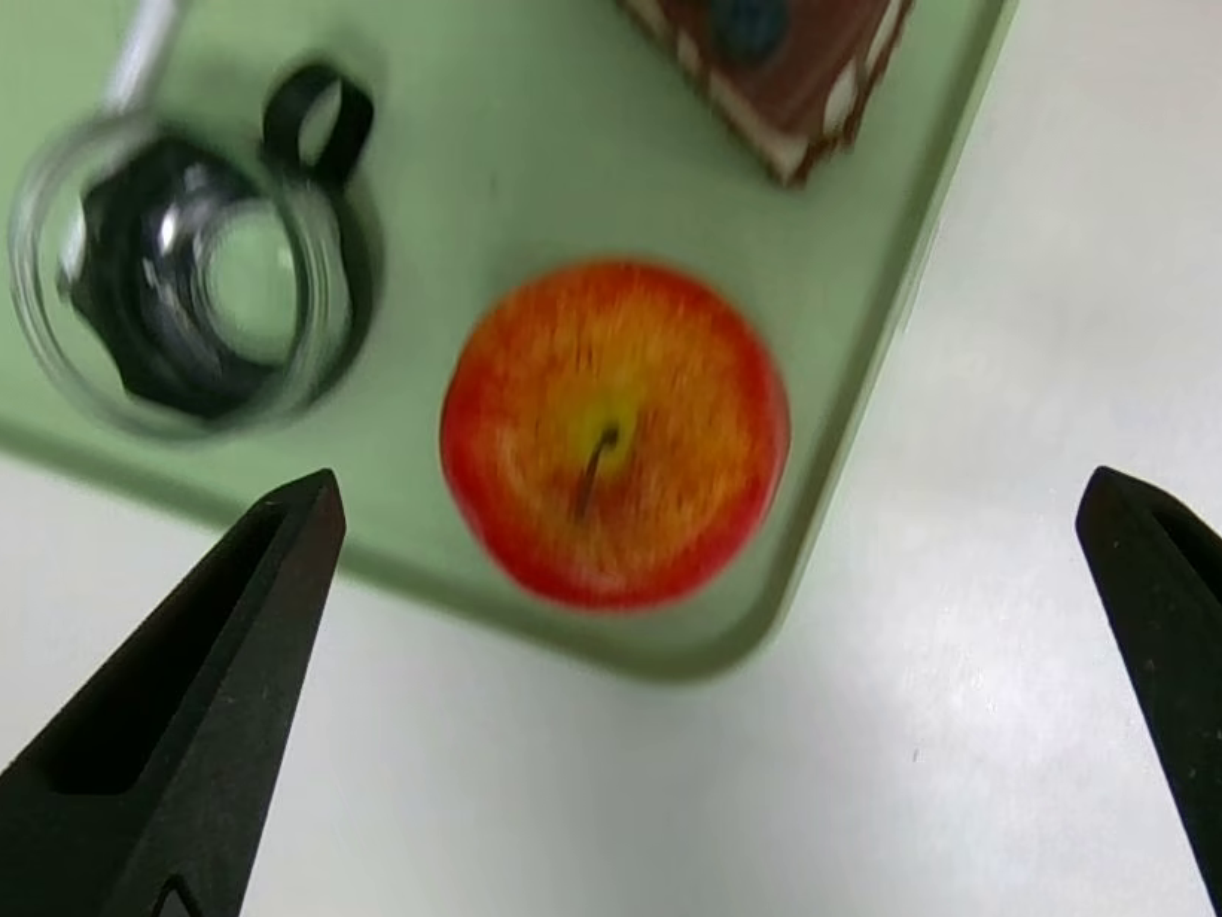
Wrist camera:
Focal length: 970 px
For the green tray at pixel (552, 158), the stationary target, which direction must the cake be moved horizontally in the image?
left

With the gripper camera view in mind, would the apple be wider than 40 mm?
yes

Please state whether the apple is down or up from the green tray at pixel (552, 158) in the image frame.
down

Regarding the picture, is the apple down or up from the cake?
down

